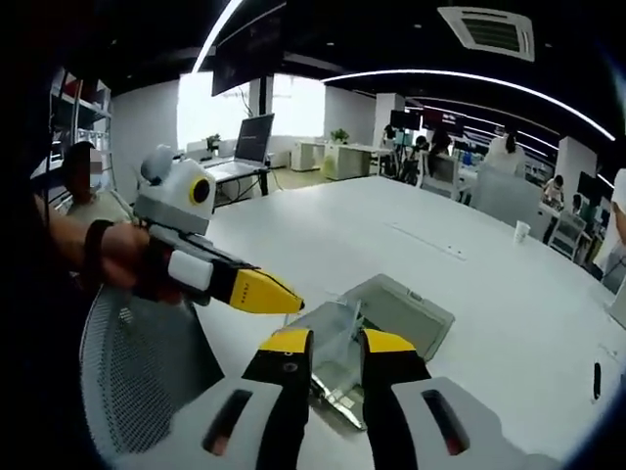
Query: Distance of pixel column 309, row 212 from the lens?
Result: 69.2 centimeters
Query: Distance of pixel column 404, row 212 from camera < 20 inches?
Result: nope
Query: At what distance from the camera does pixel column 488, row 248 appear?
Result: 54.1 centimeters
